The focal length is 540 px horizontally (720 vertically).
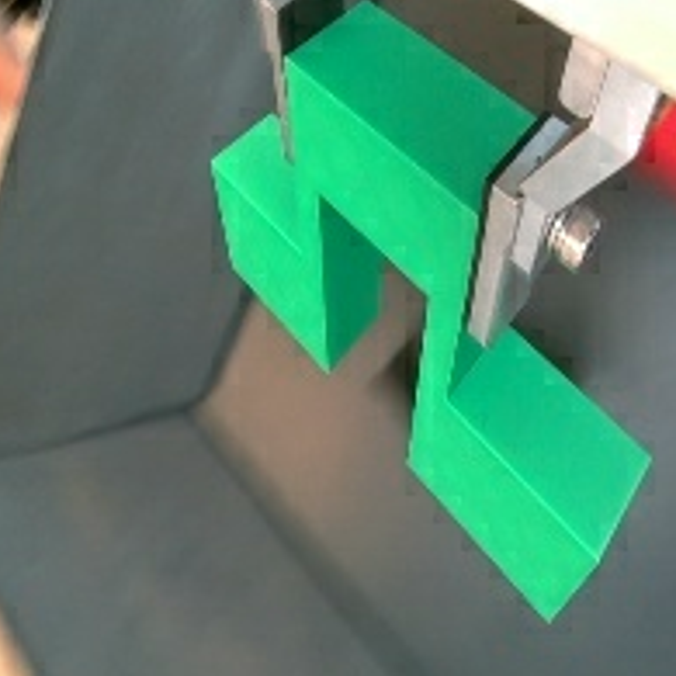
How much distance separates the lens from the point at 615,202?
1.207 ft

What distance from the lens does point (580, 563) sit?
0.141 m

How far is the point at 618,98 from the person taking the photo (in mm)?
88

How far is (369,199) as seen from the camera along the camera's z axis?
141mm

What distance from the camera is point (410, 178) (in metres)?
0.125

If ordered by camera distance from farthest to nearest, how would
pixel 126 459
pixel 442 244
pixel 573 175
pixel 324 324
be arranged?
pixel 126 459, pixel 324 324, pixel 442 244, pixel 573 175

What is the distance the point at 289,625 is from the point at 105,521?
17.9 centimetres

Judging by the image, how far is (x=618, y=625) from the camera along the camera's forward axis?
14.85 inches

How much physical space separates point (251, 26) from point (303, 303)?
297 millimetres

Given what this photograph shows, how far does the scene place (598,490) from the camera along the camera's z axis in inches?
5.68

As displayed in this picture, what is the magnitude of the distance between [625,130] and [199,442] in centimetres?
48.4

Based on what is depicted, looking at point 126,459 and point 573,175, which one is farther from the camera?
point 126,459

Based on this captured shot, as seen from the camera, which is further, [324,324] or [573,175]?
[324,324]

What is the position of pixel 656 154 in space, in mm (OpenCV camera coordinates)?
(213, -92, 347)

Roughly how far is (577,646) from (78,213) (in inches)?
18.47

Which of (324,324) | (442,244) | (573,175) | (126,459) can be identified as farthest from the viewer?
(126,459)

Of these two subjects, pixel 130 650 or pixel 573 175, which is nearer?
pixel 573 175

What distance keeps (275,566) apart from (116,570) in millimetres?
136

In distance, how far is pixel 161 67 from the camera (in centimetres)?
43.3

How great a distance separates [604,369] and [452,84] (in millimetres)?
298

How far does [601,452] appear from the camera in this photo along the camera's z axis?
0.490 feet

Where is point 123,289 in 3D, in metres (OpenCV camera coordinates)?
(-0.189, -0.032, 0.486)

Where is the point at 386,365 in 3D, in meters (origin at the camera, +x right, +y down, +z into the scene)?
(0.038, 0.016, 0.417)
